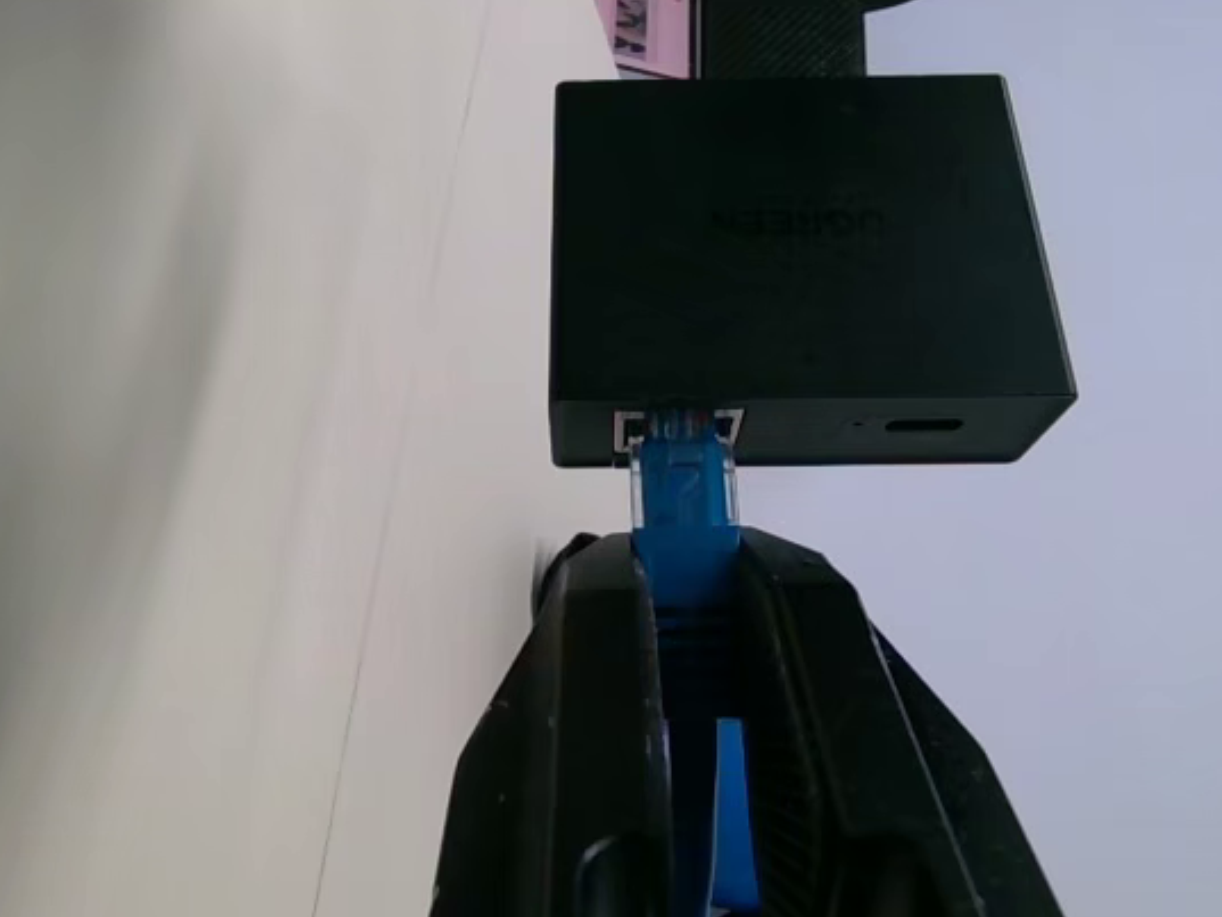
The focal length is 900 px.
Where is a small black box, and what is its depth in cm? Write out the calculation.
Position in the image: (802, 253)
Endpoints: (553, 276), (1045, 268)
Span in the image = √((1045 − 553)² + (276 − 268)²) = 492 px
True span ≈ 5.5 cm
Distance from the camera = focal length × true span / span in the image = 900 × 5.5 / 492 = 10.1 cm
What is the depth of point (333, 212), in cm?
30.3
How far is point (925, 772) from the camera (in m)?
0.061
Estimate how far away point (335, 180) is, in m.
0.307
